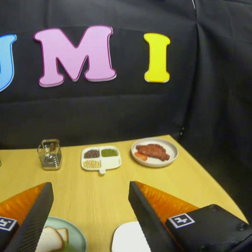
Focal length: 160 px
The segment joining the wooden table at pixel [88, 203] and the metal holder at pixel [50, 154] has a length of 264 mm.
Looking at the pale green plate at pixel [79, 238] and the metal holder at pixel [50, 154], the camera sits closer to the pale green plate.
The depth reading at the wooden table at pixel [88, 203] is 404 mm.
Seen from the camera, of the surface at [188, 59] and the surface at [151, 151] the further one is the surface at [188, 59].
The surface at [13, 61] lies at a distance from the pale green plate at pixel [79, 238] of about 811 mm.
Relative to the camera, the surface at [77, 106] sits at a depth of 705 mm.
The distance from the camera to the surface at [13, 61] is 512 mm.
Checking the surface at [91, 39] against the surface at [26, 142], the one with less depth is the surface at [91, 39].
